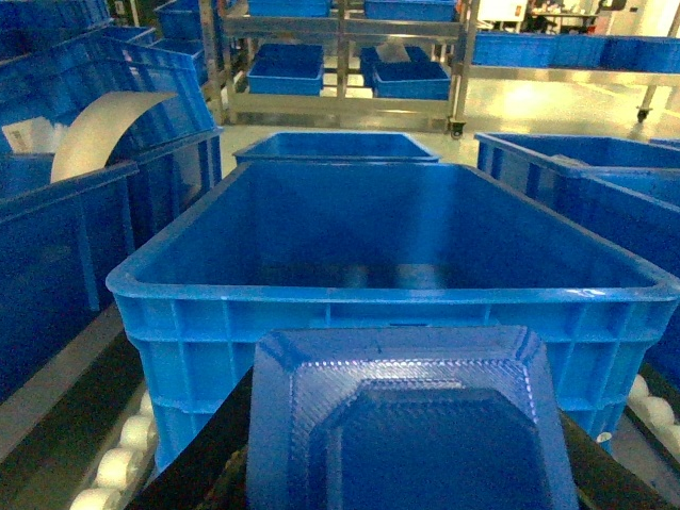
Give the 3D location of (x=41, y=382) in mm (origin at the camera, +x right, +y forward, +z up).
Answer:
(-258, 374, -111)

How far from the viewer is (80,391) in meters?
0.38

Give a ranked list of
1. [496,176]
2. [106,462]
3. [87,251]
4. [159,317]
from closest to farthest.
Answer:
[159,317]
[106,462]
[87,251]
[496,176]

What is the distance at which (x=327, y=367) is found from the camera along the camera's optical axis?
0.06 m

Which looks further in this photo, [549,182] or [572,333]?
[549,182]

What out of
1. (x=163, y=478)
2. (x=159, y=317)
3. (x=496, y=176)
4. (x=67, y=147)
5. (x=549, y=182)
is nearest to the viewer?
(x=163, y=478)

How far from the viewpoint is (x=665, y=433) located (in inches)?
14.66

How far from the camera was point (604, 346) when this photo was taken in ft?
0.79

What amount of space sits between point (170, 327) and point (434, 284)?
443 mm

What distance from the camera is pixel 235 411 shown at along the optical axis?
71mm

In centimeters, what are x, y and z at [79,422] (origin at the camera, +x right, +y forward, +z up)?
(-22.3, 36.9, -14.4)

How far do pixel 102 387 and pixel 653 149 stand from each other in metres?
1.07

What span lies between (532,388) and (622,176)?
0.65 meters

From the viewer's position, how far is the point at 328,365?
0.06 meters

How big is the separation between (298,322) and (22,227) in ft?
1.02

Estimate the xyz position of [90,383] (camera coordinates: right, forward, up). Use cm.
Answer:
(-22.6, 39.1, -11.7)

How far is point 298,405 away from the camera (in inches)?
2.39

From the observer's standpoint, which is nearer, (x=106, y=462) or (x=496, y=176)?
(x=106, y=462)

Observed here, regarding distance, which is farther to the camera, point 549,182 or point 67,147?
point 549,182

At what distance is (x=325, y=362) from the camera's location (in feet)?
0.21

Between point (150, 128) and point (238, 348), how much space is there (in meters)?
0.58

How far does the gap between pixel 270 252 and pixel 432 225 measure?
24.8 cm

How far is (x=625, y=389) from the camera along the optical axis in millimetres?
263
